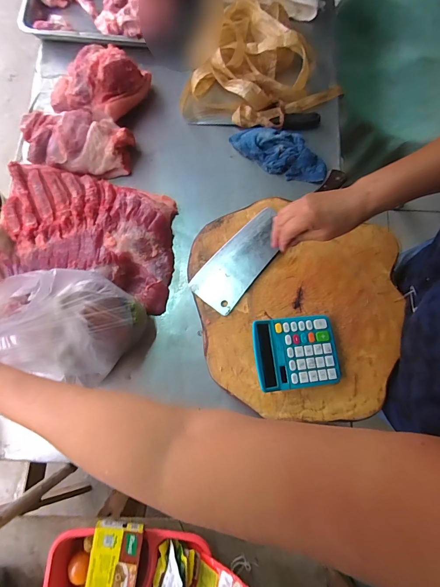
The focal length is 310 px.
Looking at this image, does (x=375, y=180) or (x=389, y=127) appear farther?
(x=389, y=127)

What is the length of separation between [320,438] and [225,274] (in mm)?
395

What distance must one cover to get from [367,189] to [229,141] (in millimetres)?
439

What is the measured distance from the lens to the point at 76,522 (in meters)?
0.452

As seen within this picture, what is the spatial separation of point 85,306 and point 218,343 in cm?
23.3

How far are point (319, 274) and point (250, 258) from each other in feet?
0.434

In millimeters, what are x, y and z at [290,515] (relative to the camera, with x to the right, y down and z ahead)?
(43, 137, 189)

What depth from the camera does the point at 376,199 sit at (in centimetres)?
41.1

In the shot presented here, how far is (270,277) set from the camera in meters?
0.582

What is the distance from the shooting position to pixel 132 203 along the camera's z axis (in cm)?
65.9

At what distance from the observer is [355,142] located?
35.45 inches

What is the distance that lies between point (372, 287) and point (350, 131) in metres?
0.577

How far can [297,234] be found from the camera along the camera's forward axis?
0.452 metres

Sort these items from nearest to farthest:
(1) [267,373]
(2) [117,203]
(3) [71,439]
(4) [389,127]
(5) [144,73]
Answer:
(3) [71,439] → (1) [267,373] → (2) [117,203] → (5) [144,73] → (4) [389,127]

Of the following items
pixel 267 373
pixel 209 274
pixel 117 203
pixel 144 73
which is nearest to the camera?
pixel 267 373

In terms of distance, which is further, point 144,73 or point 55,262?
point 144,73

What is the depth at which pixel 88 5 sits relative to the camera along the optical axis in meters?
0.794

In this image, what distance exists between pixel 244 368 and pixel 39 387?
1.060 ft

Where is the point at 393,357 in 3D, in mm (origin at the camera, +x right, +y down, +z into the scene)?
(310, 113, 549)

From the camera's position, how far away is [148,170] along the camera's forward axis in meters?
0.734

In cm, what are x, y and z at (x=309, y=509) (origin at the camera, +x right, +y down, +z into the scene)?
(5.3, 12.8, 18.3)

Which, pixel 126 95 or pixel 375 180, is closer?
pixel 375 180

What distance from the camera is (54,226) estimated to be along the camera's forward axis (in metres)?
0.648
